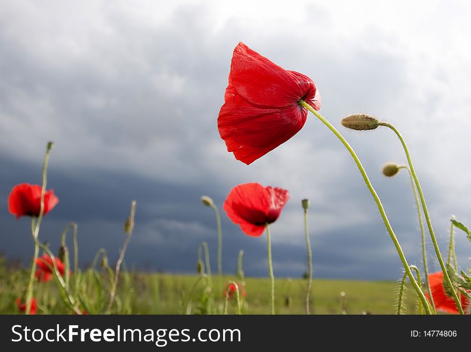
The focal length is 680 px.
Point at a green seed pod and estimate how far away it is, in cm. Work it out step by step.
Pixel: (360, 122)
Opposite edges: (341, 121), (379, 123)
Span in pixels = √((379 − 341)² + (123 − 121)²) = 38 px
Physical span ≈ 2.0 cm
Distance = focal length × physical span / span in pixels = 680 × 2.0 / 38 = 35.8 cm
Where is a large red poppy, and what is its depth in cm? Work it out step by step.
Pixel: (262, 105)
Opposite edges: (243, 162), (276, 64)
Span in pixels = √((276 − 243)² + (162 − 64)²) = 103 px
Physical span ≈ 5.7 cm
Distance = focal length × physical span / span in pixels = 680 × 5.7 / 103 = 37.6 cm
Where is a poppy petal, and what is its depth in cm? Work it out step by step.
Pixel: (257, 127)
Opposite edges: (219, 131), (305, 122)
Span in pixels = √((305 − 219)² + (131 − 122)²) = 86 px
Physical span ≈ 4.8 cm
Distance = focal length × physical span / span in pixels = 680 × 4.8 / 86 = 38.0 cm
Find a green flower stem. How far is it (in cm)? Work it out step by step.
Pixel: (378, 204)
Opposite edges: (304, 101), (431, 313)
Span in pixels = √((431 − 304)² + (313 − 101)²) = 247 px
Physical span ≈ 11.5 cm
Distance = focal length × physical span / span in pixels = 680 × 11.5 / 247 = 31.7 cm
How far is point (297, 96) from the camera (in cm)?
38.0
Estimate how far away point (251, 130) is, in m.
0.377
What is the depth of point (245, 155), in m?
0.385
